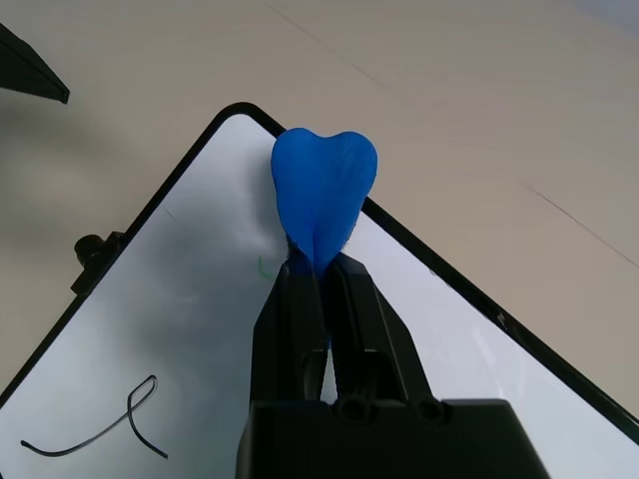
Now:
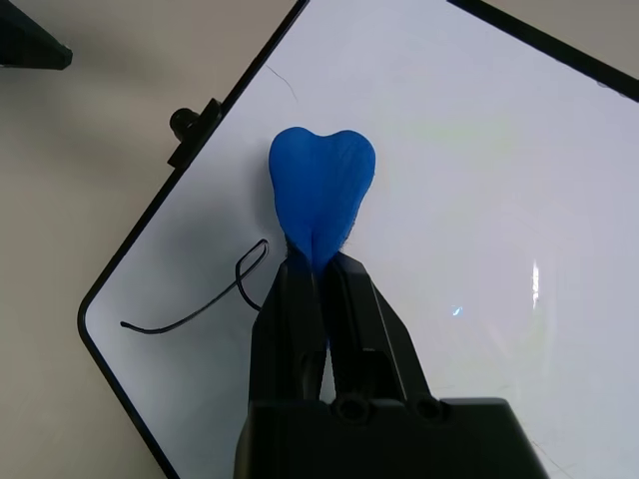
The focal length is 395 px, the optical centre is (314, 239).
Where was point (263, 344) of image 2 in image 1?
on the gripper
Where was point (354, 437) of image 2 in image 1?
on the gripper
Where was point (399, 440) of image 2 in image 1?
on the gripper
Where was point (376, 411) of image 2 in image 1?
on the gripper
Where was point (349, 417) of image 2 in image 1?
on the gripper
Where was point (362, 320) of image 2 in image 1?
on the gripper
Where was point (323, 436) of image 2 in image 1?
on the gripper
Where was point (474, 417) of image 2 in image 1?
on the gripper
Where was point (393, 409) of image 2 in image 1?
on the gripper
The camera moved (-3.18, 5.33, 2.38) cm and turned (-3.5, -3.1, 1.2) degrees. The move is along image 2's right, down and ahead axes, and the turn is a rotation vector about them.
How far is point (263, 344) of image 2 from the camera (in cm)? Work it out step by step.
In image 1: it moves with the camera, so can't triangulate
Depth by eye ≈ 8.7 cm
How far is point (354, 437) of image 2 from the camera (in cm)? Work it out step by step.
In image 1: it moves with the camera, so can't triangulate
Depth by eye ≈ 6.2 cm
